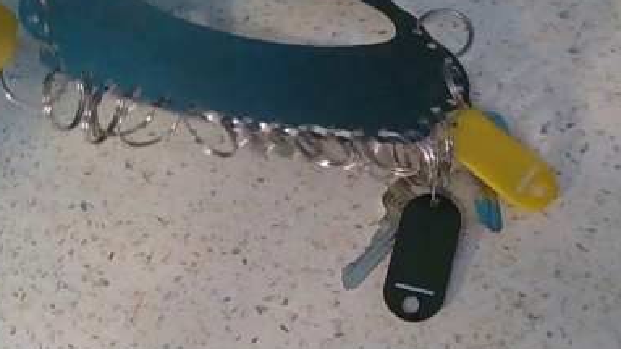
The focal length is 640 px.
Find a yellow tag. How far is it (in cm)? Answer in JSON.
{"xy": [506, 160], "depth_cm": 22.6}
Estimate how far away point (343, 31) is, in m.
0.279
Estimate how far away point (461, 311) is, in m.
0.225
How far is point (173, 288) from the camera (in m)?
0.256
